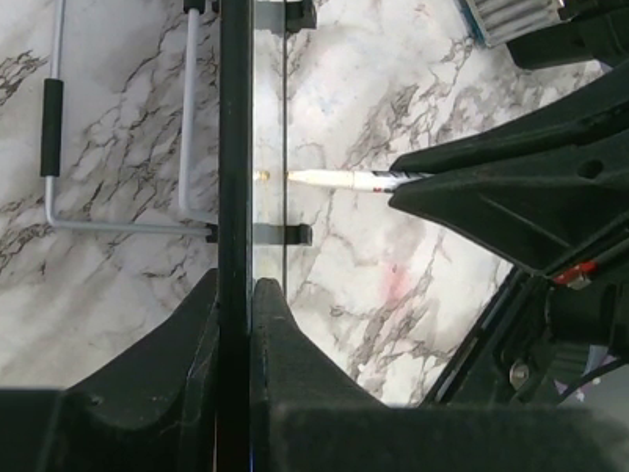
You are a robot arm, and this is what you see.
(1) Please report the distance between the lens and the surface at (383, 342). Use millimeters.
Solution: 493 mm
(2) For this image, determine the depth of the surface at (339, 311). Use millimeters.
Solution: 461 mm
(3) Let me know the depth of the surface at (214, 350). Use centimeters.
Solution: 9.6 cm
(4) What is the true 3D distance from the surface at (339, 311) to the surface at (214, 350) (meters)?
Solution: 0.368 m
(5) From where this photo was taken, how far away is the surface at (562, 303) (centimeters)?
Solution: 61.4 cm
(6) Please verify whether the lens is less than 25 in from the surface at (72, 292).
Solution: yes
